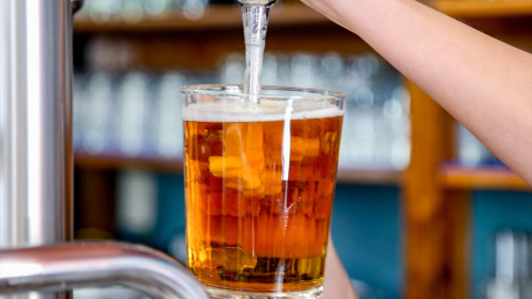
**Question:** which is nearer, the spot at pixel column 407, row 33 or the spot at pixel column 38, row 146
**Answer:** The spot at pixel column 38, row 146.

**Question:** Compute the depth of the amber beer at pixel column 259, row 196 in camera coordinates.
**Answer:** 54.3cm.

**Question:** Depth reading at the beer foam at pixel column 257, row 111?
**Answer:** 54.2cm.

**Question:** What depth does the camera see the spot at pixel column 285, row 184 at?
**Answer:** 54.4cm.

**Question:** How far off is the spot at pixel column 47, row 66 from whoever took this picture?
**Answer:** 49.8cm.

